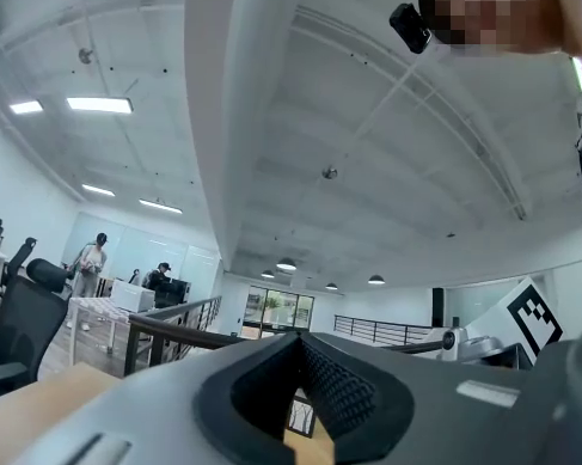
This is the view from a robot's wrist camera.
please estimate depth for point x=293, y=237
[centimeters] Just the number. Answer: 601.1
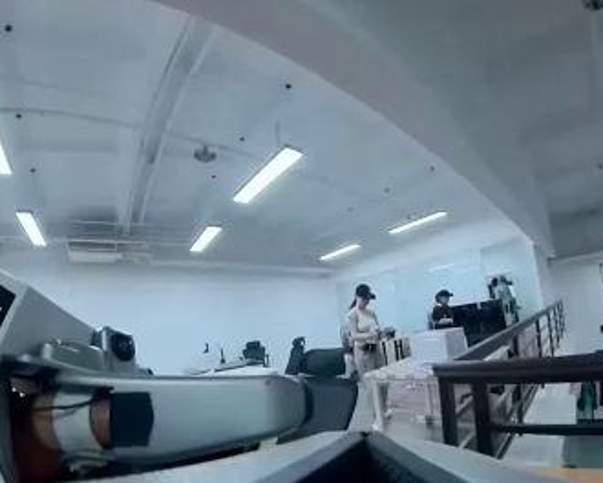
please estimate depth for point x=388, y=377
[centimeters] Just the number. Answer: 189.4
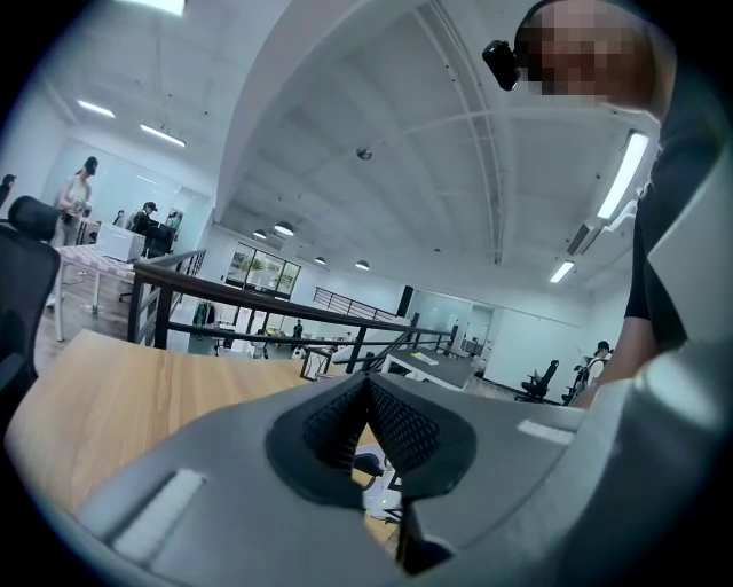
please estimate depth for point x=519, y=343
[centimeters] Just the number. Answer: 386.9
